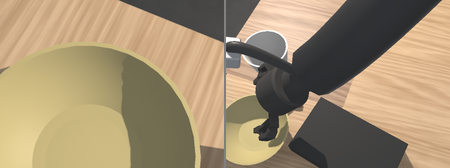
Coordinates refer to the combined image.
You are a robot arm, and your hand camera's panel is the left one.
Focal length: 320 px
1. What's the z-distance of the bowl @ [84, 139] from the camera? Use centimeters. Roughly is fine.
22 centimeters
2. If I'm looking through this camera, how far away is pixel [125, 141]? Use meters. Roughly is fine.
0.22 meters
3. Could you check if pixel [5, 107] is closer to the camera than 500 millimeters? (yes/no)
Yes
